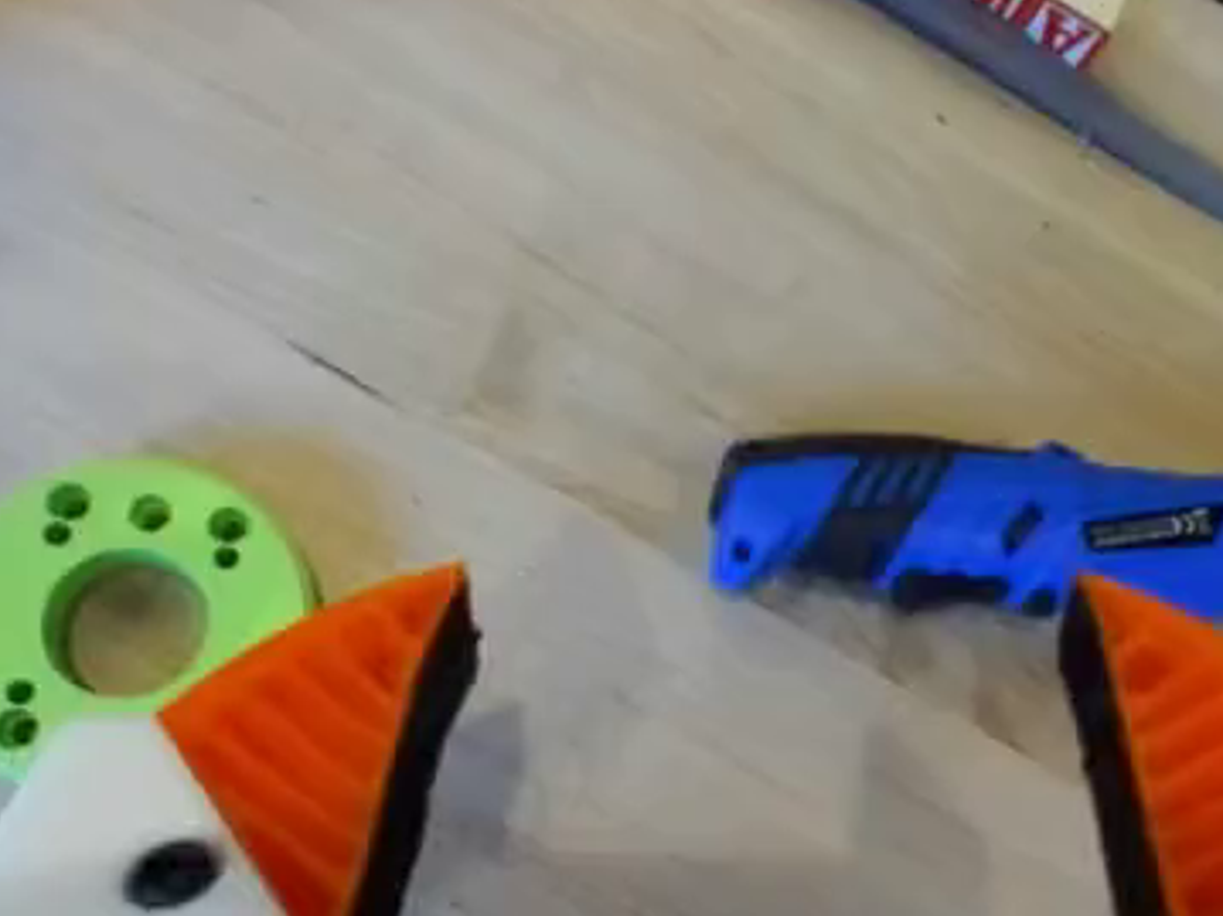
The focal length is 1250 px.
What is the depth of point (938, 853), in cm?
37.4
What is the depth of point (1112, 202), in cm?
45.7
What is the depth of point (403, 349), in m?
0.37
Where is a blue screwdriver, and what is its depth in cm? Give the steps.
Position in the image: (938, 522)
Opposite edges: (1043, 615), (1048, 445)
Span in pixels = sqrt((1048 - 1043)^2 + (615 - 445)^2) = 170 px
Real span: about 5.0 cm
Depth = focal length * real span / span in pixels = 1250 * 5.0 / 170 = 36.8 cm
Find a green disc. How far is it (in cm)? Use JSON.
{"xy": [127, 512], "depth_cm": 31.9}
